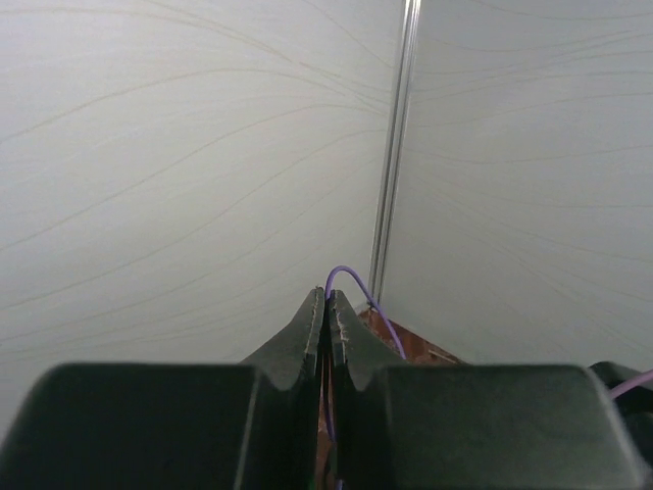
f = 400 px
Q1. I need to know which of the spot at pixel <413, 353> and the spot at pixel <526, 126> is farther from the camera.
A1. the spot at pixel <413, 353>

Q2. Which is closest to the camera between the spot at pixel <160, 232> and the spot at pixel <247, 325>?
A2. the spot at pixel <160, 232>

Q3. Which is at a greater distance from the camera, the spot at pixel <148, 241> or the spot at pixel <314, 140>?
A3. the spot at pixel <314, 140>

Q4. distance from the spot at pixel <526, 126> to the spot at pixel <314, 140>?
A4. 401 millimeters

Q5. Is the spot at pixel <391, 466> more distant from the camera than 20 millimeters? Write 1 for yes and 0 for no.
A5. 1

